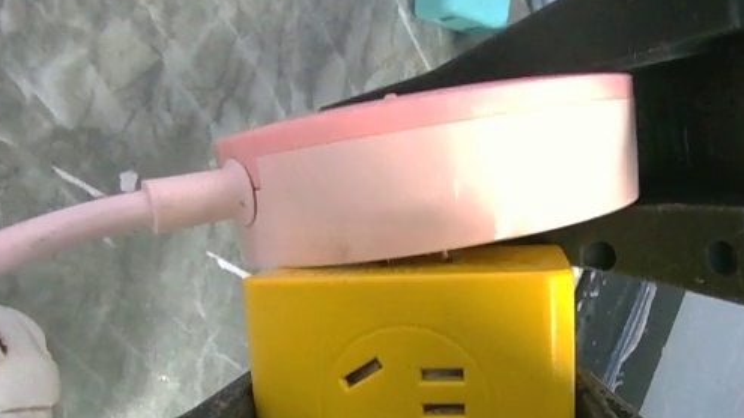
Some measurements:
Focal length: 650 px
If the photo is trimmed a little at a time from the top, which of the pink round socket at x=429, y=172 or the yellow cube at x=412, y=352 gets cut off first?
The pink round socket.
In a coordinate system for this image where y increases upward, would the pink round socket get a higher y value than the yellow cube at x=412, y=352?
Yes.
